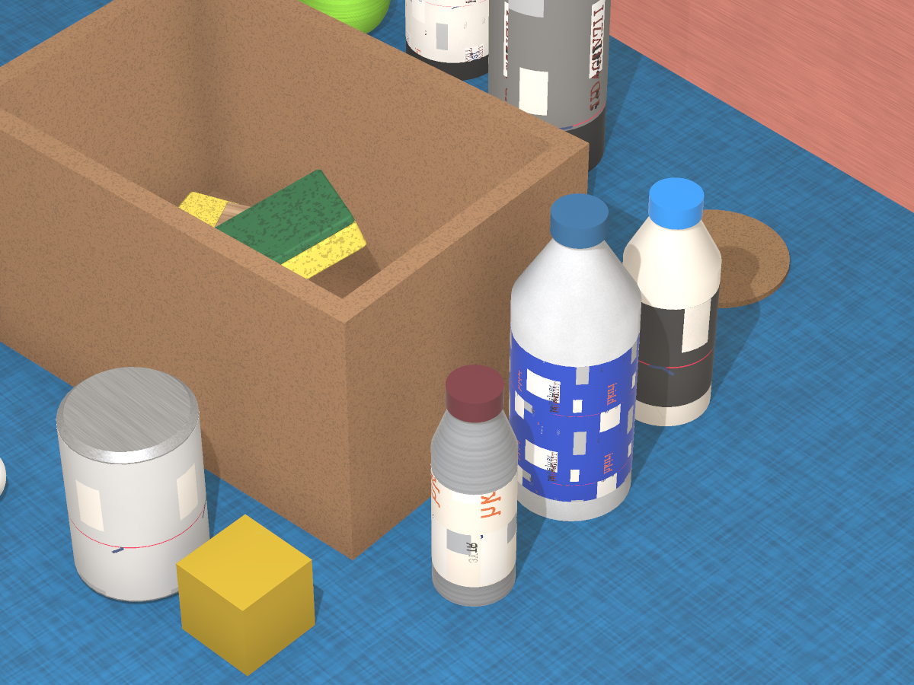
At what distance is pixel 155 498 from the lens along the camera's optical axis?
139.1 centimetres

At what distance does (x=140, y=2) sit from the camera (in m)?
1.575

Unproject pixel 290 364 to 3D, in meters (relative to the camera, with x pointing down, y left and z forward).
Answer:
(0.011, 0.087, 1.407)

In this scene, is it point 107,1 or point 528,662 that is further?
point 107,1

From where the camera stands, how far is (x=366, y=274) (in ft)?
5.406

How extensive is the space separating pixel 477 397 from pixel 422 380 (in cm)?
8.8

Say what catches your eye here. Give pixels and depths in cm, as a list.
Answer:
- can (132, 480): 137.8 cm
- cube (246, 594): 137.7 cm

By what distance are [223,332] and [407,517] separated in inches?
5.99

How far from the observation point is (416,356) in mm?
1424

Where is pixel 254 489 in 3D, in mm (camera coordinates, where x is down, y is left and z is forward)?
(82, 113, 1496)

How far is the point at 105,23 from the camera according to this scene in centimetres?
155.9

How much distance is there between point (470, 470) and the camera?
1.375 metres

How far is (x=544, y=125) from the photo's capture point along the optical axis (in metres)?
1.482

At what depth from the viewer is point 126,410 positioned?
4.574 feet

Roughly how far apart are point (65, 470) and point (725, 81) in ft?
2.597

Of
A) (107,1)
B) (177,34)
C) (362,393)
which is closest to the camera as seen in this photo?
(362,393)

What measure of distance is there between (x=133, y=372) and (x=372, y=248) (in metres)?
0.255

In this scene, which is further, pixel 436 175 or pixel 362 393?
pixel 436 175
